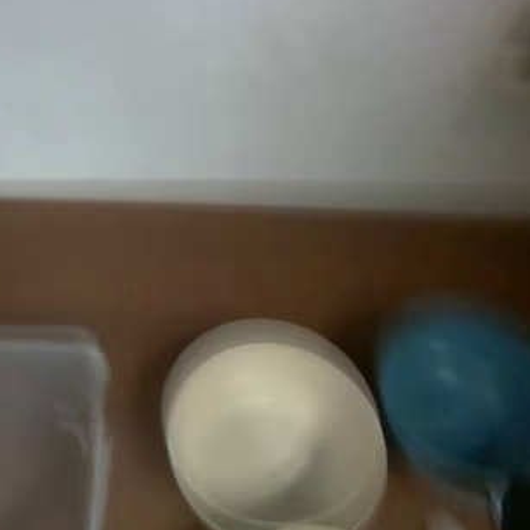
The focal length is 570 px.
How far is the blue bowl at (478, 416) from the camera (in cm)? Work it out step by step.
Real size ≈ 16.1 cm
Edges: (465, 307), (489, 487)
Apparent size = √((489 − 465)² + (487 − 307)²) = 182 px
Distance from the camera = focal length × real size / apparent size = 570 × 16.1 / 182 = 50.4 cm
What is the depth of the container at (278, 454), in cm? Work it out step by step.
Real size ≈ 19.5 cm
Edges: (258, 320), (286, 525)
Apparent size = √((286 − 258)² + (525 − 320)²) = 207 px
Distance from the camera = focal length × real size / apparent size = 570 × 19.5 / 207 = 53.7 cm
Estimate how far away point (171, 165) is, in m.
0.637
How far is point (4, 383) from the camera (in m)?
0.468
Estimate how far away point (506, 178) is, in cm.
67.1
